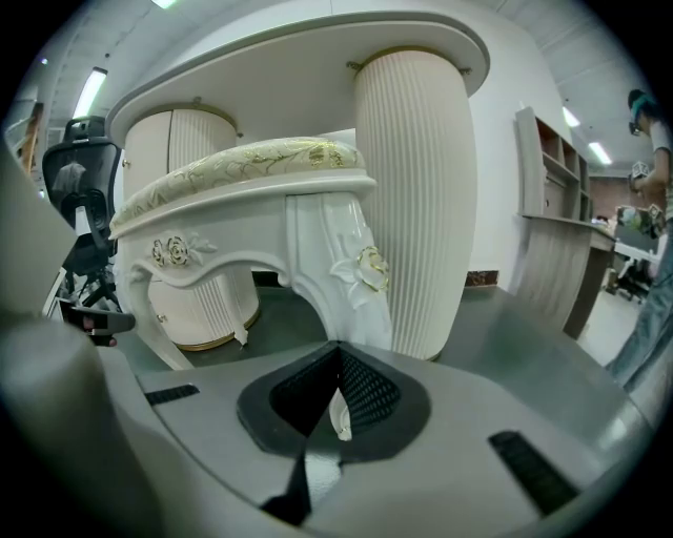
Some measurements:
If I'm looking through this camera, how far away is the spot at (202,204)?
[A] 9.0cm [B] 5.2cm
[A] 9.0cm

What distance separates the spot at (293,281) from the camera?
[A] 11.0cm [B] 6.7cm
[A] 11.0cm

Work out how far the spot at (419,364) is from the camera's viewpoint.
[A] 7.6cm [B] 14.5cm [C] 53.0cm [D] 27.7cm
[A] 7.6cm

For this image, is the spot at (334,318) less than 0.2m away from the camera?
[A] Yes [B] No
[A] Yes

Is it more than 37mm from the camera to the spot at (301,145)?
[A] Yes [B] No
[A] Yes

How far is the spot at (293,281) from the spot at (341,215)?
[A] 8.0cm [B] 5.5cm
[B] 5.5cm

